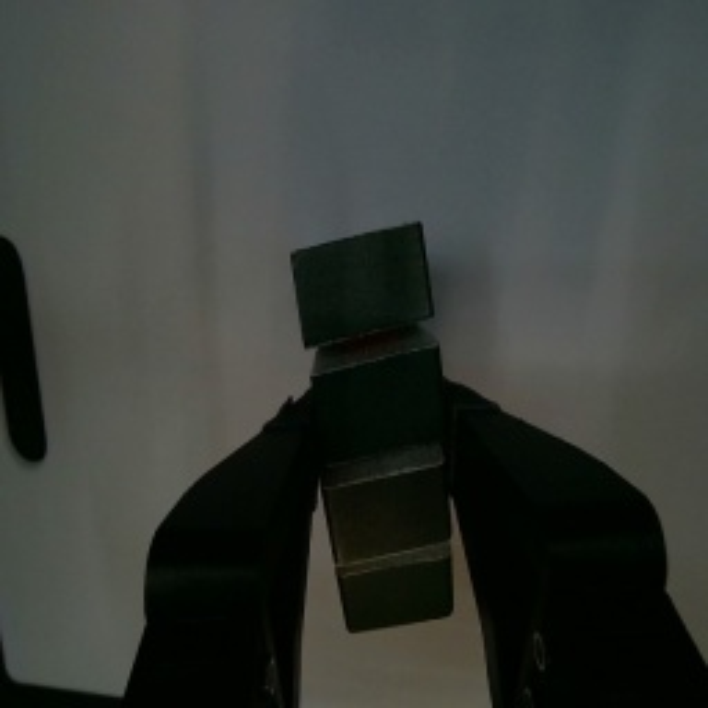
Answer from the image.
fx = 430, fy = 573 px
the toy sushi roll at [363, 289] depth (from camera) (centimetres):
11.6
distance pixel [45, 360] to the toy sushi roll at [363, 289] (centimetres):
18.5
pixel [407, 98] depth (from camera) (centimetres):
17.4
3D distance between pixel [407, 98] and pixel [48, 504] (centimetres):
23.5
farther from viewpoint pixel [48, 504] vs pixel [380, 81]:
pixel [48, 504]
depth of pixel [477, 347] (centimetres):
18.3
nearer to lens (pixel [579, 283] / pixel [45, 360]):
pixel [579, 283]
